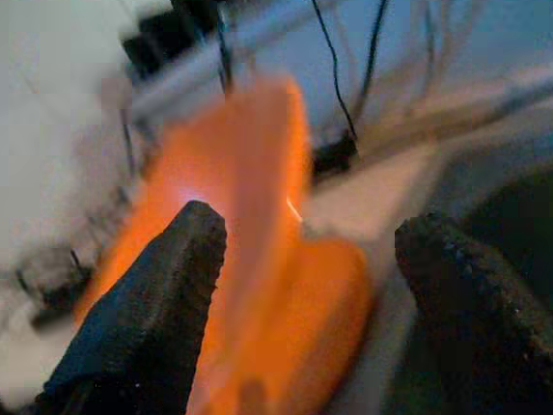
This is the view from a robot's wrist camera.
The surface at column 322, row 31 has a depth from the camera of 0.457 meters.
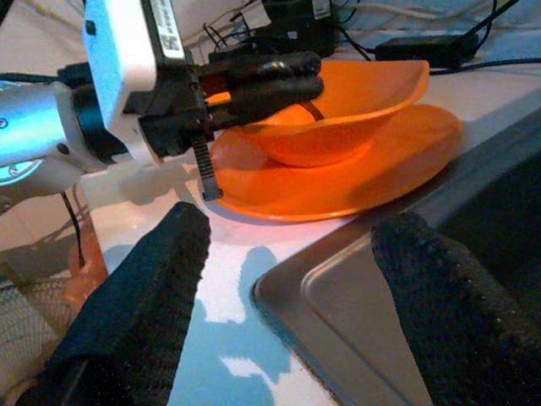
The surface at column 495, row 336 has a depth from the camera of 0.058 meters.
